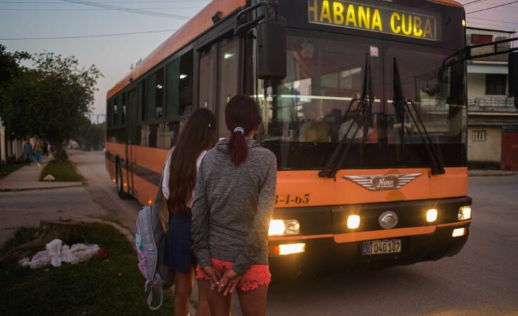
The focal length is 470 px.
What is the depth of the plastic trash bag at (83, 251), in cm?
600.8
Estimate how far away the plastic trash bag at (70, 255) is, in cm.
582.4
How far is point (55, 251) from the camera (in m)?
5.801
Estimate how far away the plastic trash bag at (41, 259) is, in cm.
568.0
